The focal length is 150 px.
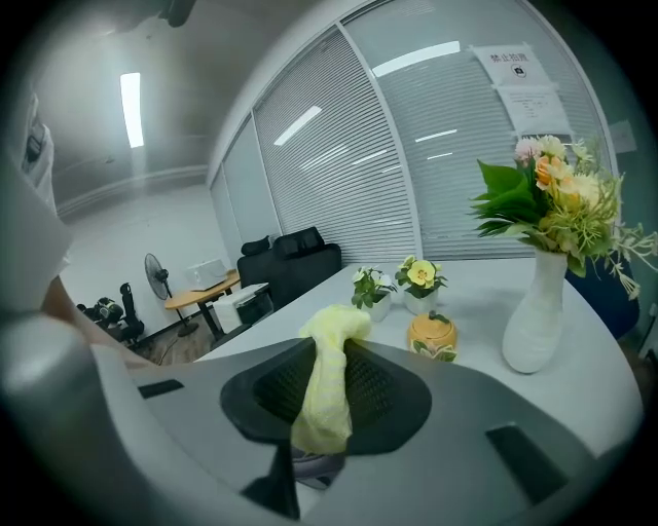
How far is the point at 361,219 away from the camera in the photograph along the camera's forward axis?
86.9 cm

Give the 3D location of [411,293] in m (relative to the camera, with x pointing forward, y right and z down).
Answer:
(0.354, 0.209, 0.078)

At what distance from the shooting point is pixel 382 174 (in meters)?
0.70

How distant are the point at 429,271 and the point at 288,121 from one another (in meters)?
1.37

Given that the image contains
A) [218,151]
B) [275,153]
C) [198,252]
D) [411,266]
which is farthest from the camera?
[198,252]

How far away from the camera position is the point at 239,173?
5.302 feet

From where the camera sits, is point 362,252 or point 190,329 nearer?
point 362,252

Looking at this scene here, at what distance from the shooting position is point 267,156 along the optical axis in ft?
3.92

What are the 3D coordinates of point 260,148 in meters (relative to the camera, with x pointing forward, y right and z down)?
(1.219, -0.634, -1.083)

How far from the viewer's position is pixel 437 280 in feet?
1.04

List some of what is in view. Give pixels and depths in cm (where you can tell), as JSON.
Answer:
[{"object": "orange jar", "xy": [433, 335], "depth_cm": 22.9}, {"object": "white vase", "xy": [537, 309]}, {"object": "table", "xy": [479, 317]}]

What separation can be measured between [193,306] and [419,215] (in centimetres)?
366.5

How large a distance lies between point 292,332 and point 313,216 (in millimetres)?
850

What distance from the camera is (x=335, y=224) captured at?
39.20 inches

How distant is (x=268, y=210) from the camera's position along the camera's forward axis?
142.5 cm

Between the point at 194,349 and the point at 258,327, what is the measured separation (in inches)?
76.15

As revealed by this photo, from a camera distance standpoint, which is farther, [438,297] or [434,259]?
[434,259]

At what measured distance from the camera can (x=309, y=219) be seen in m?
1.12
